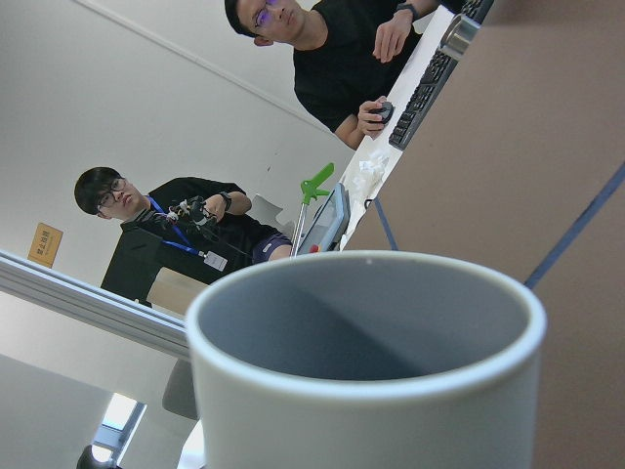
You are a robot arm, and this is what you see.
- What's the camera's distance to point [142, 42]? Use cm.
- 236.6 cm.
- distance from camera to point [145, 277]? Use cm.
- 148.5 cm.
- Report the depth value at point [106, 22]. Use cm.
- 232.0 cm.
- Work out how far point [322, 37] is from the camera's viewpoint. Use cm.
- 151.2 cm.
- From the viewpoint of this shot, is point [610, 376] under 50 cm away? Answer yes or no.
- Yes.
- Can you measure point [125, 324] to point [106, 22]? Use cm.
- 210.7 cm.
